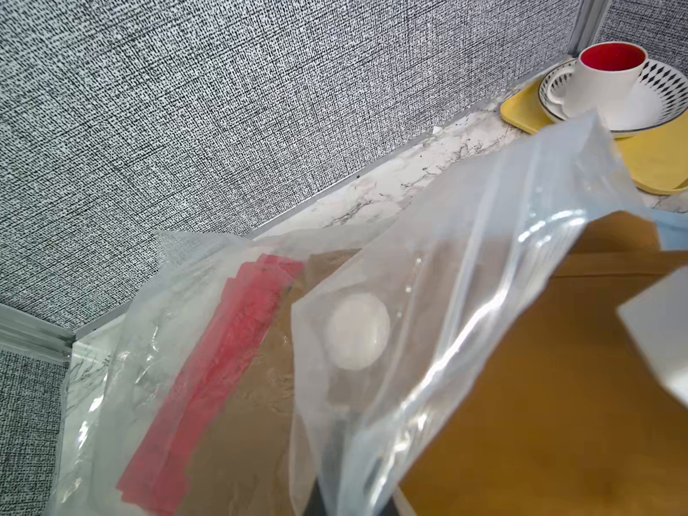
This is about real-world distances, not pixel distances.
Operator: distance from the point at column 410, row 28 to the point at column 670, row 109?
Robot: 41.7cm
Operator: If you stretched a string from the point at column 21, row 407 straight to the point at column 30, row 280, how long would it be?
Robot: 18.1cm
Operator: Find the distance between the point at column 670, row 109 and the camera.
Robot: 44.2cm
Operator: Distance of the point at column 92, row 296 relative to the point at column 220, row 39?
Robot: 45.2cm
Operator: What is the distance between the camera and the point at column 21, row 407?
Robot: 43.0cm
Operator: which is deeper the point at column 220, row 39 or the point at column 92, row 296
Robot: the point at column 92, row 296
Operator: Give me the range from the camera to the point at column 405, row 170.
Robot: 53.2cm
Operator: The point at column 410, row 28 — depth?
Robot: 47.4cm
